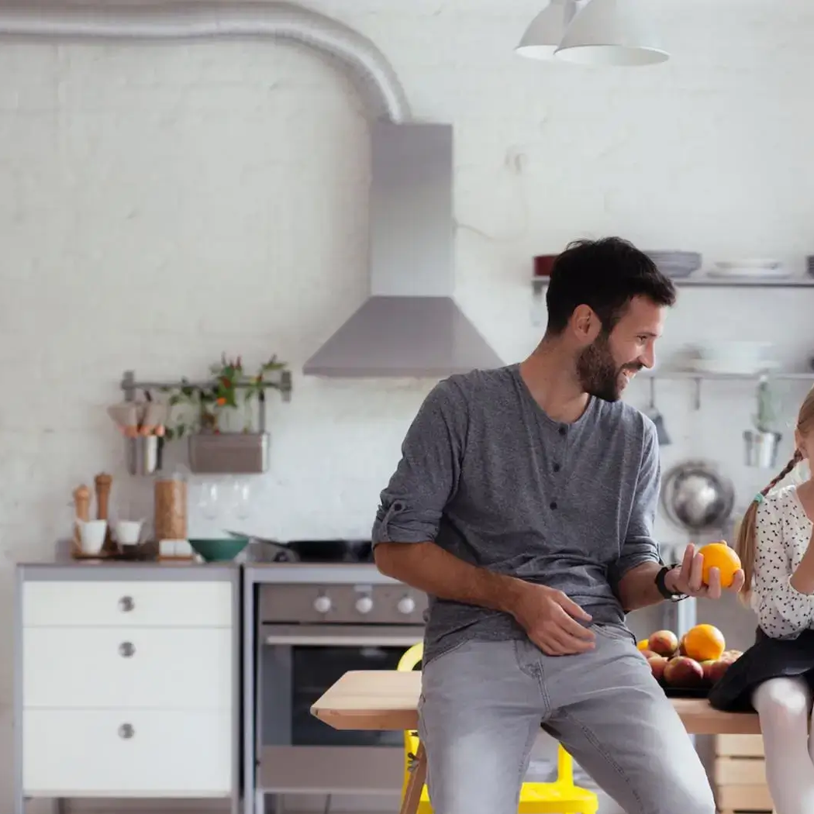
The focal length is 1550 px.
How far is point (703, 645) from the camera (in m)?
3.021
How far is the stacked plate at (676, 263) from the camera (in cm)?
496.5
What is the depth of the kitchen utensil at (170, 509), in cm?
501.2
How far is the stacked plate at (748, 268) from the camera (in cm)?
494.9
